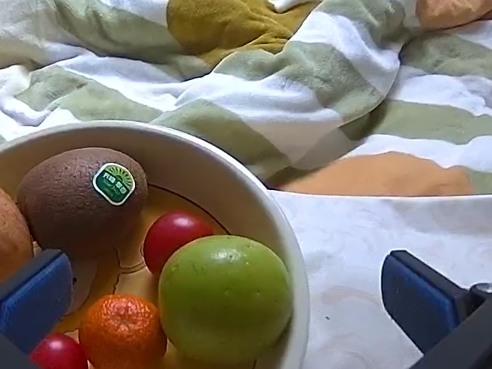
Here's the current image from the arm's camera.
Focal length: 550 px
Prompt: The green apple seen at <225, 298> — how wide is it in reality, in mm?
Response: 49 millimetres.

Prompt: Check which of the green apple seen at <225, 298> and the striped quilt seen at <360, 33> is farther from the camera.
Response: The striped quilt.

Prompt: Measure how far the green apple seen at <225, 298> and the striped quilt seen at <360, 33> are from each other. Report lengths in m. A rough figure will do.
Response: 0.45 metres.

